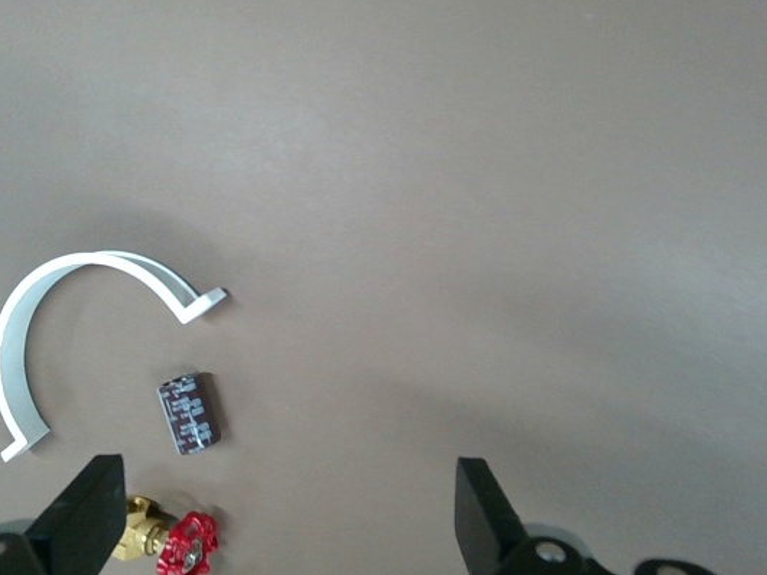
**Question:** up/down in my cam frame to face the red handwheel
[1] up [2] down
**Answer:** [2]

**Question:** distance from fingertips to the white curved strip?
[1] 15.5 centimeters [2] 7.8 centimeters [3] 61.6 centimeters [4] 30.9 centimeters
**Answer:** [4]

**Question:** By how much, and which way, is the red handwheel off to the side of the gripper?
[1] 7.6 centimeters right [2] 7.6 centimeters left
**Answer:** [2]

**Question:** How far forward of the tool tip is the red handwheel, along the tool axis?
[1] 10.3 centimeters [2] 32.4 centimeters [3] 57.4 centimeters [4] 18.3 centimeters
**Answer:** [4]

